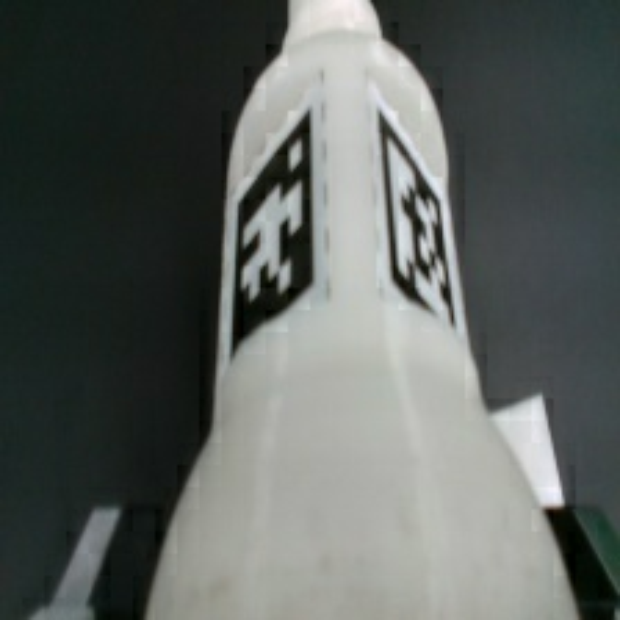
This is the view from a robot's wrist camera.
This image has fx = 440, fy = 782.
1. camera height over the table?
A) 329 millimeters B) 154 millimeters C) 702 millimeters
B) 154 millimeters
